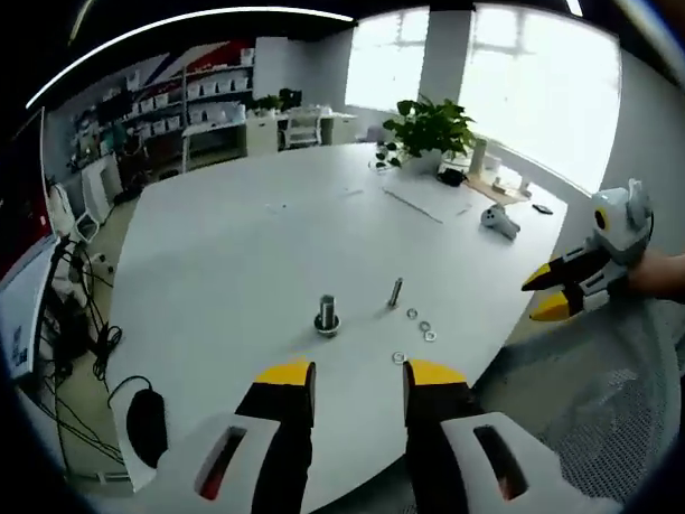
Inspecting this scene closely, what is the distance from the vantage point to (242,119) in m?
2.878

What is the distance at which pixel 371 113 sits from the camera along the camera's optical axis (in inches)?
131.29

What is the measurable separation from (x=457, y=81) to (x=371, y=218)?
8.175 feet

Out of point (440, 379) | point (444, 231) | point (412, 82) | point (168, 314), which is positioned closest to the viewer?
point (440, 379)

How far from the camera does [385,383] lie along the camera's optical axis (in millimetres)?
272

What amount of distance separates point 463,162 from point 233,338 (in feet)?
4.522

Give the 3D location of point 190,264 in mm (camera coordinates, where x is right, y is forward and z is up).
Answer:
(-310, 410, -16)

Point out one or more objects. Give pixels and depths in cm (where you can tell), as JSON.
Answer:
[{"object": "potted plant", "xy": [431, 129], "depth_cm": 82.5}, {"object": "black mouse", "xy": [147, 422]}]

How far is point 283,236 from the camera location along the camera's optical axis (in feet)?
1.667

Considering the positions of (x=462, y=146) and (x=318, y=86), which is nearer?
(x=462, y=146)

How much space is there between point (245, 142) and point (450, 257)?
3.349 metres

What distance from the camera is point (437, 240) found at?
1.776 feet

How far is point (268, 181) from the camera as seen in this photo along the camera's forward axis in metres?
0.751

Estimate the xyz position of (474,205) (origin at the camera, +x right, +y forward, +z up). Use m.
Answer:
(0.477, 0.752, 0.189)

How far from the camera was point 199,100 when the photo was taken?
3948mm

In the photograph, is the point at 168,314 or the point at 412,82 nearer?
the point at 168,314

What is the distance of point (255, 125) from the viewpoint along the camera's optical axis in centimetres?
277.0

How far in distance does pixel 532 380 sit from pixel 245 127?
11.772 ft
